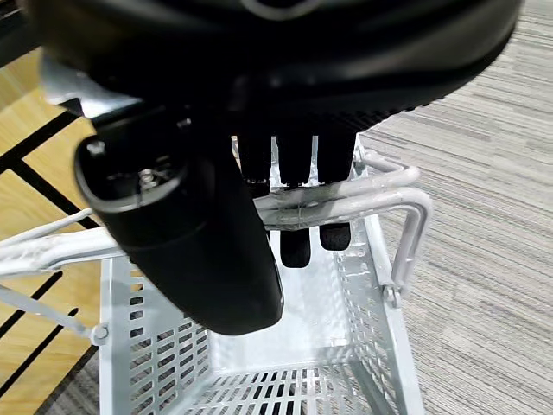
In the depth comparison of the point at <231, 267> and the point at <14, 217>, the closer one is the point at <231, 267>.
Taking depth into account, the point at <14, 217> and the point at <231, 267> are 412 mm apart.
The distance between the lens and the point at <473, 391> is 491 mm.
